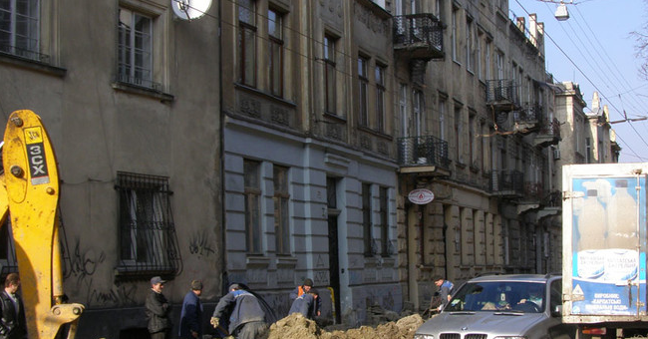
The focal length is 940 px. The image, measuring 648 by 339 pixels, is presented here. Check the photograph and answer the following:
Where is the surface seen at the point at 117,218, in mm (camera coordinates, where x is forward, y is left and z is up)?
(16706, 3621, -862)

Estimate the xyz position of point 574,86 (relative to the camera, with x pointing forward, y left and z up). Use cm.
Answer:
(6816, -1828, 606)

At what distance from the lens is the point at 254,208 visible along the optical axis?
21.3 m

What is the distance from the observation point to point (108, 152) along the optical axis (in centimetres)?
1656

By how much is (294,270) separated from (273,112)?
149 inches

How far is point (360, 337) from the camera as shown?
15673 mm

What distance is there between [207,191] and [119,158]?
283cm

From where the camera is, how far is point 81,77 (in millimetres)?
16074

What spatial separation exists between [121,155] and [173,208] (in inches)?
71.2

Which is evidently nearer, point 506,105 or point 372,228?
point 372,228

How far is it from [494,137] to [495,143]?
321 mm

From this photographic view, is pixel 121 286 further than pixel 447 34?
No

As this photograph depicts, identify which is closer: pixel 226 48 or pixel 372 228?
pixel 226 48

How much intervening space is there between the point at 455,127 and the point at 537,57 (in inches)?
745

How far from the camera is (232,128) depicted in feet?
66.0

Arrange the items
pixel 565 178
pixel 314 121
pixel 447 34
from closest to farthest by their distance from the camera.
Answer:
1. pixel 565 178
2. pixel 314 121
3. pixel 447 34

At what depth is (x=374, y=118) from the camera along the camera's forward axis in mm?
28139

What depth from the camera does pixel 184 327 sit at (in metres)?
15.5

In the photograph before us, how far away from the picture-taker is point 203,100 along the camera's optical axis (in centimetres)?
1928

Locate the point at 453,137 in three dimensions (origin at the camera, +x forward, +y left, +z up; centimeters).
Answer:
(3602, -495, 124)

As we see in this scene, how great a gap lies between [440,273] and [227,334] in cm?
1894

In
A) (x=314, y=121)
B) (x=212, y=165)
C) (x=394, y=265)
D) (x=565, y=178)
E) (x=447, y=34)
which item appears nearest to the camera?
(x=565, y=178)

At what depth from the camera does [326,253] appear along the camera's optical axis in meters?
24.1
